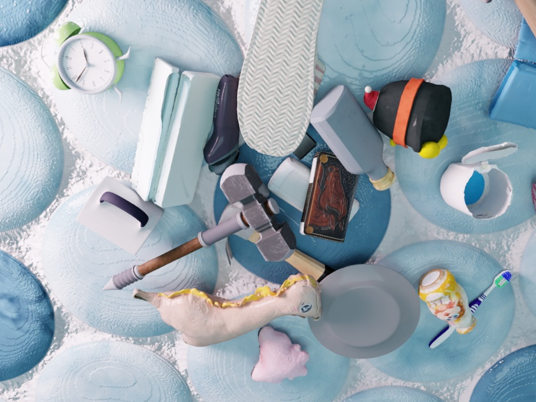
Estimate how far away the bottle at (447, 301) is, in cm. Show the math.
Edges: (426, 272), (470, 331)
Actual size ≈ 11.6 cm
Size in the image = √((470 − 426)² + (331 − 272)²) = 74 px
Focal length ≈ 580 px
Depth = focal length × actual size ÷ size in the image = 580 × 11.6 ÷ 74 = 90.9 cm
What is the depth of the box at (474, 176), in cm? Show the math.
Edges: (439, 187), (512, 187)
Actual size ≈ 10.0 cm
Size in the image = 512 − 439 = 73 px
Depth = focal length × actual size ÷ size in the image = 580 × 10.0 ÷ 73 = 79.5 cm
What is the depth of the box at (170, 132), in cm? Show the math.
Edges: (188, 70), (159, 206)
Actual size ≈ 19.7 cm
Size in the image = √((188 − 159)² + (206 − 70)²) = 139 px
Depth = focal length × actual size ÷ size in the image = 580 × 19.7 ÷ 139 = 82.2 cm
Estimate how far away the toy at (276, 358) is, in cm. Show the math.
Edges: (251, 372), (307, 372)
Actual size ≈ 9.2 cm
Size in the image = 307 − 251 = 56 px
Depth = focal length × actual size ÷ size in the image = 580 × 9.2 ÷ 56 = 95.3 cm
